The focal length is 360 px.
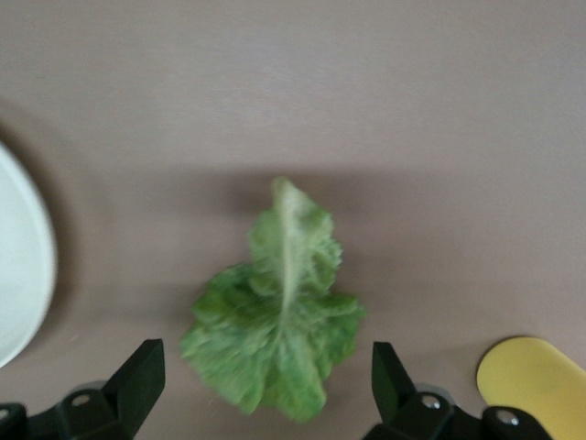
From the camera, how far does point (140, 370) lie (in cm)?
12.6

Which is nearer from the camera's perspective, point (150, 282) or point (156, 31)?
point (156, 31)

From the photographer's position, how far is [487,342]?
265mm

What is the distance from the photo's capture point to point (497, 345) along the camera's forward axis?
26.3 cm

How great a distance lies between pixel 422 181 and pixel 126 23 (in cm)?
20.9

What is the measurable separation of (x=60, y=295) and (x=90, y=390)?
0.173 m

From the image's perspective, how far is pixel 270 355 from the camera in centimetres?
24.6

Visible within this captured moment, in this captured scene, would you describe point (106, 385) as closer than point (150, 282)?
Yes

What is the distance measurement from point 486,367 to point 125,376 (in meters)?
0.249

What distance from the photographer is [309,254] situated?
23.4 centimetres

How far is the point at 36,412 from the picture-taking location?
27.1cm

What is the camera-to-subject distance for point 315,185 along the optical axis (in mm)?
236

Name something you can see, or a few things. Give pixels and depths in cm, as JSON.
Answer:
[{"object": "green lettuce leaf", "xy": [280, 311], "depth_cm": 23.9}, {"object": "yellow bottle", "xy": [535, 376], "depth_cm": 22.8}]

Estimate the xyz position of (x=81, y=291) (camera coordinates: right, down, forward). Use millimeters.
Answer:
(-152, 50, 249)

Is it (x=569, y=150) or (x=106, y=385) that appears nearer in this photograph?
(x=106, y=385)

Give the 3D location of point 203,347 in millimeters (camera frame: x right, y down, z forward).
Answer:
(-64, 88, 247)

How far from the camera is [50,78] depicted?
21.7cm

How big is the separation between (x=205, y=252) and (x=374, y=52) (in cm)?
17.0
